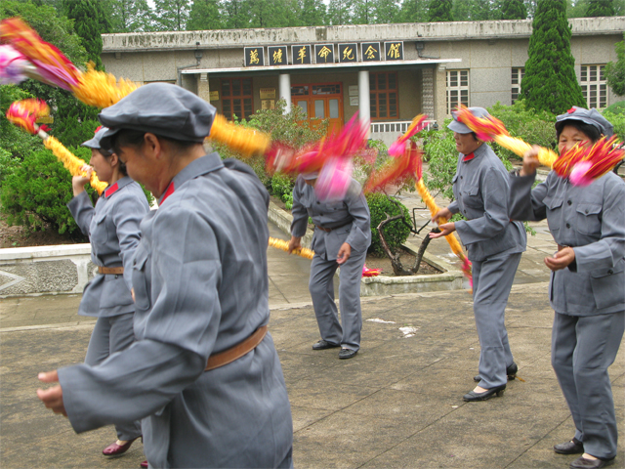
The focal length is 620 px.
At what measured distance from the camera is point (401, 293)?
25.5 ft

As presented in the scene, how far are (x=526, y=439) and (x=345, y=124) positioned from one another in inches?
87.5

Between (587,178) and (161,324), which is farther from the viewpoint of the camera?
(587,178)

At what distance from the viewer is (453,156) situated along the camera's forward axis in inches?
350

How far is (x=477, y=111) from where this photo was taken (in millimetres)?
4242

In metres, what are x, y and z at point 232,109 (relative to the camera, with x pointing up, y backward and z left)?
(5.39, -27.05, 3.45)

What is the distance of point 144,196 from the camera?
3.64 m

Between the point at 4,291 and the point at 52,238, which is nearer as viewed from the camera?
the point at 4,291

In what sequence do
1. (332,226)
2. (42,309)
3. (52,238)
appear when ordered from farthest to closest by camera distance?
(52,238), (42,309), (332,226)

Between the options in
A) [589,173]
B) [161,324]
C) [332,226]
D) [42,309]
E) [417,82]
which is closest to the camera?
[161,324]

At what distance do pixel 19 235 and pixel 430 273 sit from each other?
243 inches

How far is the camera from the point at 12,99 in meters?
10.6

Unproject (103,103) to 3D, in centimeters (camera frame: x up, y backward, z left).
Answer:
(59, -281, 94)

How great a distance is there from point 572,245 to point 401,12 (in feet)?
158

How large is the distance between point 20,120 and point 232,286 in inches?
145

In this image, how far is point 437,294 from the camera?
7.62 metres

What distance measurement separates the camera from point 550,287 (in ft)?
11.9

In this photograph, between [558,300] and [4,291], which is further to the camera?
[4,291]

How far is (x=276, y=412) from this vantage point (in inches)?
73.7

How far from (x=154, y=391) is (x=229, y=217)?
49cm

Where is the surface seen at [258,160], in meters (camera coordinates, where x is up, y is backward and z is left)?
(0.38, -3.19, 0.28)

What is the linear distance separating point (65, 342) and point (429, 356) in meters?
3.46

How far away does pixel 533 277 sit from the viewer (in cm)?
875
